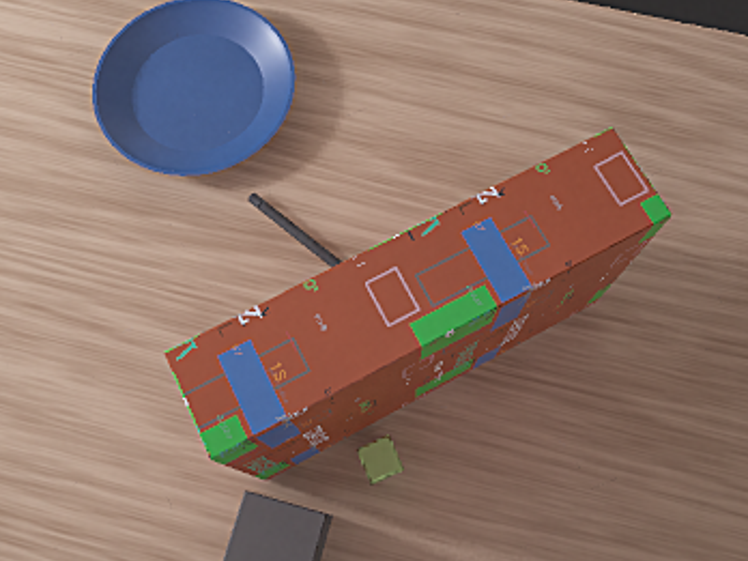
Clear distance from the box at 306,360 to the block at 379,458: 12 mm
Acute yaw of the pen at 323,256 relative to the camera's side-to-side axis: 39°
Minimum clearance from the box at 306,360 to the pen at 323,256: 23 mm
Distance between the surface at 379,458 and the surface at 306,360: 162 mm
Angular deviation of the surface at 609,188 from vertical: 90°
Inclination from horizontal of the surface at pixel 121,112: 28°
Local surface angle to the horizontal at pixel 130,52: 30°
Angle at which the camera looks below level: 74°
